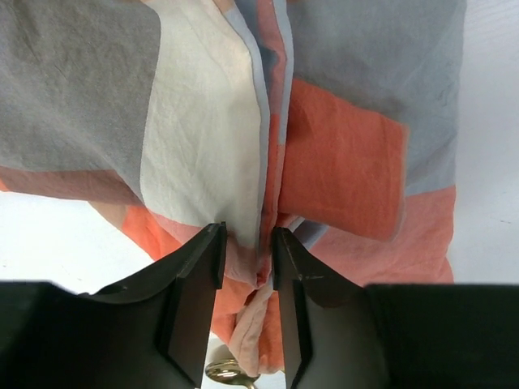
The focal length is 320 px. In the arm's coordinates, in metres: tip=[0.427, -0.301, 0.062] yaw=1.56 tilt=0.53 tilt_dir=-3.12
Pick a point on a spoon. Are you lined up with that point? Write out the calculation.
Spoon: at (224, 370)
Going straight down, the gripper lands at: (246, 233)
Gap right in the image ≈ -0.021 m
Gap up in the image ≈ -0.139 m
Image right, in the arm's axes = (cos(yaw), sin(yaw)) = (cos(1.56), sin(1.56)) = (0.011, 1.000)
Image up, in the arm's axes = (-sin(yaw), cos(yaw)) = (-1.000, 0.011)
Move = gap right × image right + gap up × image up = -0.021 × (0.011, 1.000) + (-0.139) × (-1.000, 0.011) = (0.139, -0.023) m
New position = tip + move = (0.427, -0.301) + (0.139, -0.023) = (0.566, -0.324) m
Distance to move = √(0.139² + (-0.023)²) = 0.141 m
Lined up (within 0.02 m)? 0.141 ≥ 0.02, so no
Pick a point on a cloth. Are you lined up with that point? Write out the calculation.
Cloth: at (182, 115)
Going straight down, the gripper lands at: (246, 233)
Gap right in the image ≈ -0.028 m
Gap up in the image ≈ 0.053 m
Image right, in the arm's axes = (cos(yaw), sin(yaw)) = (cos(1.56), sin(1.56)) = (0.011, 1.000)
Image up, in the arm's axes = (-sin(yaw), cos(yaw)) = (-1.000, 0.011)
Move = gap right × image right + gap up × image up = -0.028 × (0.011, 1.000) + 0.053 × (-1.000, 0.011) = (-0.053, -0.027) m
New position = tip + move = (0.427, -0.301) + (-0.053, -0.027) = (0.374, -0.328) m
Distance to move = √((-0.053)² + (-0.027)²) = 0.059 m
Lined up (within 0.02 m)? 0.059 ≥ 0.02, so no
